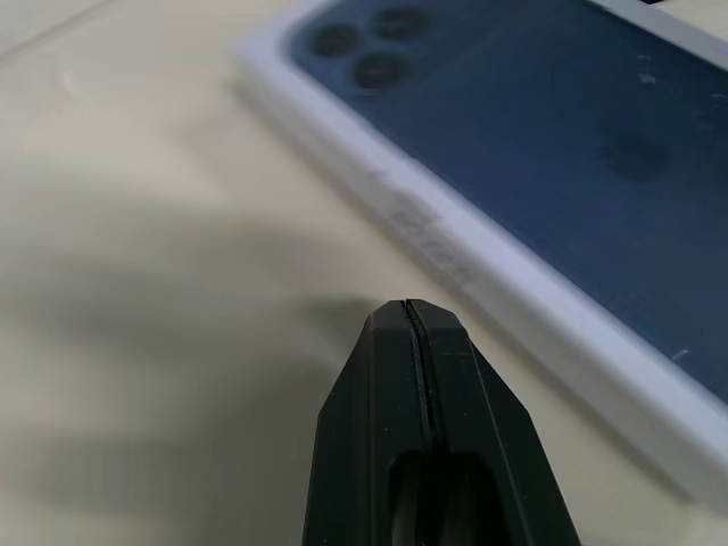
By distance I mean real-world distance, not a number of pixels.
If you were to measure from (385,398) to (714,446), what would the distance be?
0.201 feet

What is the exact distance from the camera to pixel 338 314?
0.346 feet

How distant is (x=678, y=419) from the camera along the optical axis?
7.8 centimetres

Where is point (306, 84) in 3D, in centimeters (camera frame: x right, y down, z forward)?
(-1.4, -4.7, 11.1)

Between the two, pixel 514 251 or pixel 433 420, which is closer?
pixel 433 420

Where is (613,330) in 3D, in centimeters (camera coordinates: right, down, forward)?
(4.6, 1.0, 8.1)

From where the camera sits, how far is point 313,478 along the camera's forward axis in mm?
57

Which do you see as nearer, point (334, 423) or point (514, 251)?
point (334, 423)

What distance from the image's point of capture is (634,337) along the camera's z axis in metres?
0.08

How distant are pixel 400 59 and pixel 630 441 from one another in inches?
3.92

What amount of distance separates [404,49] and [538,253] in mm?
63

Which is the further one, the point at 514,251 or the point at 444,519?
the point at 514,251

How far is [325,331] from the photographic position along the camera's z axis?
10.3 cm

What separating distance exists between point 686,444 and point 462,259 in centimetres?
5.2

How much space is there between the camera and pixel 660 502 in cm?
8.8

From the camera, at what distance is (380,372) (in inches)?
2.63

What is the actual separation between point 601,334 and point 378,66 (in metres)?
0.08

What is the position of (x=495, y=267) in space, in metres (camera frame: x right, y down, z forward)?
(0.025, -0.001, 0.087)

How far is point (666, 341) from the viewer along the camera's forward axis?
0.261 feet

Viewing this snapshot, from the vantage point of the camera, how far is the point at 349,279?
11.0 cm
